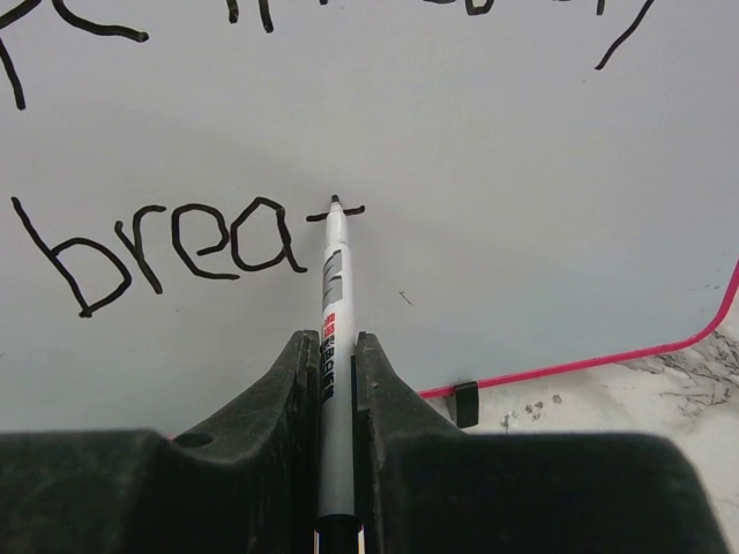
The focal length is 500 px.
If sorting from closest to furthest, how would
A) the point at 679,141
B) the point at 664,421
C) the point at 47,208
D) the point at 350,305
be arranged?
the point at 350,305 < the point at 47,208 < the point at 679,141 < the point at 664,421

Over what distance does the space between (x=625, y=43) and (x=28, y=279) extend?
0.250 m

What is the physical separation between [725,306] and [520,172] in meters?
0.163

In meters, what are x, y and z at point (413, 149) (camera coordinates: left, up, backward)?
(-0.017, 0.050, -0.196)

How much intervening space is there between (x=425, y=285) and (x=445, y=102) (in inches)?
3.27

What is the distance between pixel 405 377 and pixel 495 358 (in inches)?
1.93

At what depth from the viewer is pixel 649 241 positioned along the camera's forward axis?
0.242m

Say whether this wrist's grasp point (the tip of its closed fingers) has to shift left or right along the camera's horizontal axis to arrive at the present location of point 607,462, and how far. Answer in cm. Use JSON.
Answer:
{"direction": "right", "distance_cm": 2.4}

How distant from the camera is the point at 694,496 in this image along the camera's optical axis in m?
0.031

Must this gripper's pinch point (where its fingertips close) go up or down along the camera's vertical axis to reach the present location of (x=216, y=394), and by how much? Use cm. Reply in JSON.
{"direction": "down", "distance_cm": 3.9}

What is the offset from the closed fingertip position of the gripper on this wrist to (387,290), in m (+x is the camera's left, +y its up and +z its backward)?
(-0.017, 0.014, -0.083)

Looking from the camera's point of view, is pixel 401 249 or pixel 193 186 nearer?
pixel 193 186

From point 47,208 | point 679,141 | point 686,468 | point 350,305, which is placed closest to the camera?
point 686,468

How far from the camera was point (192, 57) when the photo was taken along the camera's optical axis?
16.5 centimetres

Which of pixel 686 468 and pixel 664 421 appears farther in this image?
pixel 664 421

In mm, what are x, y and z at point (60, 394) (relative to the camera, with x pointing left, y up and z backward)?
(148, -56, -234)

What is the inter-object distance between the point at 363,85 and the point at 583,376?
232mm

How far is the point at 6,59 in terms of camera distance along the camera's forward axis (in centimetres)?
15.6

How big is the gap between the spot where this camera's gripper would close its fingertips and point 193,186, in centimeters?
8.9

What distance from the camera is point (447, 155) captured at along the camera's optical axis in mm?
200

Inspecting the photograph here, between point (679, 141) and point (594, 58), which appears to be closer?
point (594, 58)

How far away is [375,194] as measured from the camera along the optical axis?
20.4 cm

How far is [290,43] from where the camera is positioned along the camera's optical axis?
168 mm

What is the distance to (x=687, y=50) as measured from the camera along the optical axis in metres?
0.191

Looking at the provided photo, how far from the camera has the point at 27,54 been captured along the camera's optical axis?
0.513 feet

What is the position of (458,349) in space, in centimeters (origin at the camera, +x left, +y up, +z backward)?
(-4.6, -3.7, -26.0)

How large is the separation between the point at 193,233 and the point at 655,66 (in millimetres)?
191
